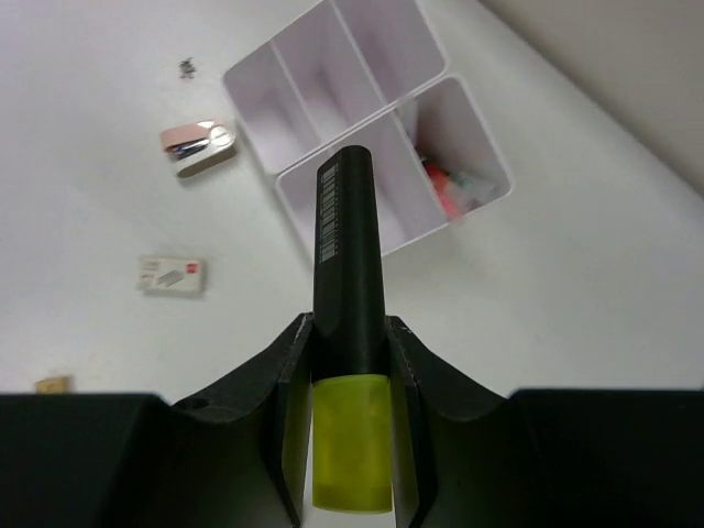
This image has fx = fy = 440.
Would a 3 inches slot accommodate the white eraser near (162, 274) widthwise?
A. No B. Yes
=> B
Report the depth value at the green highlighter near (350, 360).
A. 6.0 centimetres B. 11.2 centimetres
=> B
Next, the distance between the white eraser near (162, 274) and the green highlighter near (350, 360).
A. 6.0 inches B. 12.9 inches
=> B
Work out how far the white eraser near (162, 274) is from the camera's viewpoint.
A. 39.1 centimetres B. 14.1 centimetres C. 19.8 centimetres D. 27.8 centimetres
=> A
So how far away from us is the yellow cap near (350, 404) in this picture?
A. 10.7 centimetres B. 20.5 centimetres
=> A
